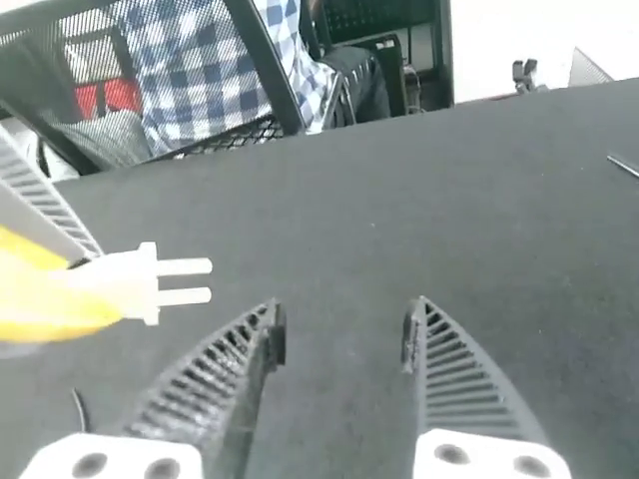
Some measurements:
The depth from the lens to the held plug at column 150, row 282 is 14.2cm.
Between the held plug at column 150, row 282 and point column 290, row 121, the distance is 44.0cm.
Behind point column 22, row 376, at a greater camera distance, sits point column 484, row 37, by 70.3cm.
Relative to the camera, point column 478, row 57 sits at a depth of 104.2cm.
